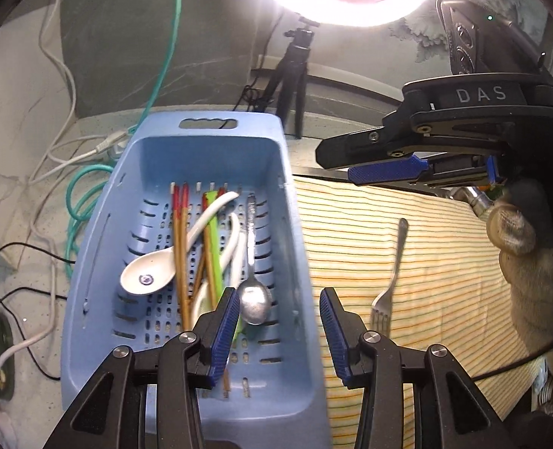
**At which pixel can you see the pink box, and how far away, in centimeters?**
I can't find the pink box in this picture.

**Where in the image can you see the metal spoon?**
(x=254, y=306)

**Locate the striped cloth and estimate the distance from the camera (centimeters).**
(x=435, y=284), 23.1cm

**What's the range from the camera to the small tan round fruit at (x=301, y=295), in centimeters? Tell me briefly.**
I can't find the small tan round fruit in this picture.

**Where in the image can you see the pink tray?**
I can't see the pink tray here.

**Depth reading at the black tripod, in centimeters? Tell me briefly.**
Somewhere near 26.5cm.

